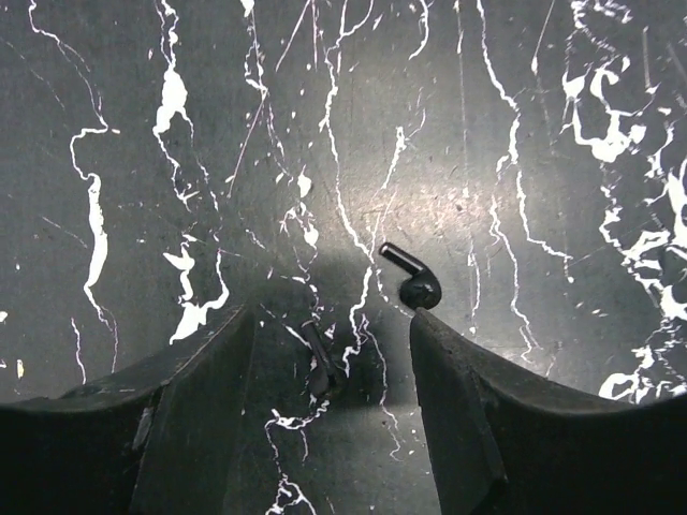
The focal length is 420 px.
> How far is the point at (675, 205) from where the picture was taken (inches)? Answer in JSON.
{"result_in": 7.1}
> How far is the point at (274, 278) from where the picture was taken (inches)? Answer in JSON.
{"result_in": 7.1}
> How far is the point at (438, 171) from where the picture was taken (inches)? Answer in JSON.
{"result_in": 7.1}
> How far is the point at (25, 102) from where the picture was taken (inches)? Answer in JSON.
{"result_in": 7.2}
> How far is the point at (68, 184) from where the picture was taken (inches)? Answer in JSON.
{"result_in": 7.2}
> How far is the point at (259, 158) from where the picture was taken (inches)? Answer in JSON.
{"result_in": 7.1}
